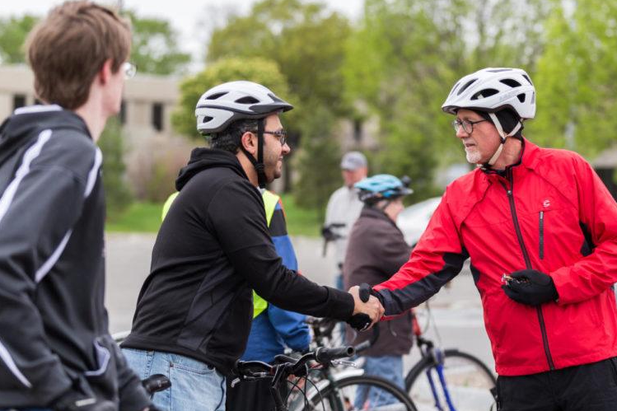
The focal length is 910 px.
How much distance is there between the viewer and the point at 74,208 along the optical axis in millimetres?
2301

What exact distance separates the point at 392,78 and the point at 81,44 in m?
31.3

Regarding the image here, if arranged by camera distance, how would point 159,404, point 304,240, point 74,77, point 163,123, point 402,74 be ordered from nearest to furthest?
point 74,77 → point 159,404 → point 304,240 → point 402,74 → point 163,123

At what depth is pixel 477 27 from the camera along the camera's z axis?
3094 centimetres

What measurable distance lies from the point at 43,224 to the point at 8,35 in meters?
71.1

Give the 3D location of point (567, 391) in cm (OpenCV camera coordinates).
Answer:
(98, 71, 345)

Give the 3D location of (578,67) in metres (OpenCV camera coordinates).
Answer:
(5.81, -2.96, 19.57)

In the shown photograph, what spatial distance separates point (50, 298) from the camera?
91.6 inches

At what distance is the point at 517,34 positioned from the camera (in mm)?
30880

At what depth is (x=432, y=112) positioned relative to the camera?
1259 inches

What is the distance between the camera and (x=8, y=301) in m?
2.18

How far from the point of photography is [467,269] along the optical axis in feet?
57.0

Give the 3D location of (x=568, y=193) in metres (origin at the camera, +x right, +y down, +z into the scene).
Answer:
(1.01, -0.04, 3.52)

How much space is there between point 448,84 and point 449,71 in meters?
0.49

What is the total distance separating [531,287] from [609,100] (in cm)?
1769

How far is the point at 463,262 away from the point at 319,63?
1953 inches

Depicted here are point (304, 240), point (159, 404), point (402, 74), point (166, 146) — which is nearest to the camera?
point (159, 404)

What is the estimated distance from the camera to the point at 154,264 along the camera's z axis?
136 inches

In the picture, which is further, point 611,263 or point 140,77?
point 140,77

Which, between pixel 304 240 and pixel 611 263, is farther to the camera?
pixel 304 240

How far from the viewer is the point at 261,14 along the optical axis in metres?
53.8

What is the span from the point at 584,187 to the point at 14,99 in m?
58.2

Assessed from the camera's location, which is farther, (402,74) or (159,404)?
(402,74)
